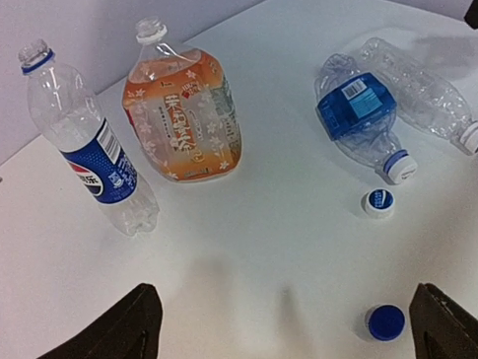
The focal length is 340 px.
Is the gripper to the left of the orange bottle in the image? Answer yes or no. no
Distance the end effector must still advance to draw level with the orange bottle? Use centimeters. 24.9 cm
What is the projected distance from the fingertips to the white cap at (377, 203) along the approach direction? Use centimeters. 19.8 cm
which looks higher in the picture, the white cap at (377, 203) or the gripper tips the white cap at (377, 203)
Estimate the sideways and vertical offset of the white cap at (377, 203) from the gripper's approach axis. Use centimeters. 9.1 cm to the right, then 10.9 cm down
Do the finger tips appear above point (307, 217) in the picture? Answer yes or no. no
